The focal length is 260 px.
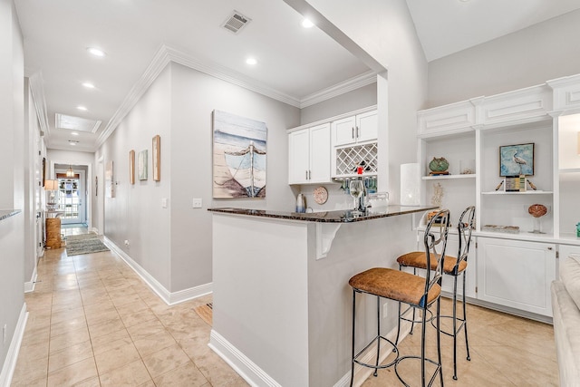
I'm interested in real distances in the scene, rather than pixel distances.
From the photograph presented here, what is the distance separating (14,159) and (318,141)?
3.29m

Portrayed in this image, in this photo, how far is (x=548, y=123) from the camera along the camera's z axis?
8.53ft

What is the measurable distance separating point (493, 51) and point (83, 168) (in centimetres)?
1323

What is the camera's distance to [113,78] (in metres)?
3.64

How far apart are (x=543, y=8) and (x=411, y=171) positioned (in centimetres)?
222

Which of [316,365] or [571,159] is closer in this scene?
[316,365]

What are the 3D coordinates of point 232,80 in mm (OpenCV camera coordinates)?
(-778, -1531, 3512)

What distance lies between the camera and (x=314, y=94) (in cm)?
427

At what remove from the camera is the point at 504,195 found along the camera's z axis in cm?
289

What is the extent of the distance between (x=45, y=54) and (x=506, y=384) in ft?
17.5

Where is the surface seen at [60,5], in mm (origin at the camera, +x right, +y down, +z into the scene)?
(-2018, -1648, 2283)

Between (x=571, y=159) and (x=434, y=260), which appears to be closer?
(x=434, y=260)

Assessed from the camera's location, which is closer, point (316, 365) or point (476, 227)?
point (316, 365)

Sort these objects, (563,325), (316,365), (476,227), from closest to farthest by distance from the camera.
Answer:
(563,325)
(316,365)
(476,227)

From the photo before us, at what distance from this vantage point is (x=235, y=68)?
337 centimetres

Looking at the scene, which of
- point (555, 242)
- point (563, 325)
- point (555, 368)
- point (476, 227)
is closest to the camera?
point (563, 325)

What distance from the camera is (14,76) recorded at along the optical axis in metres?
2.21

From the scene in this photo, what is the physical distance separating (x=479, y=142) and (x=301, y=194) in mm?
2577

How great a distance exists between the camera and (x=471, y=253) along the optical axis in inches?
111

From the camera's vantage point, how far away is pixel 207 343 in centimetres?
217

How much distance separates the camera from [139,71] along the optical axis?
11.2 feet

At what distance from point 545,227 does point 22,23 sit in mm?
5537

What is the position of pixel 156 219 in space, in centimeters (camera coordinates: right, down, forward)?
(-172, 34, 335)
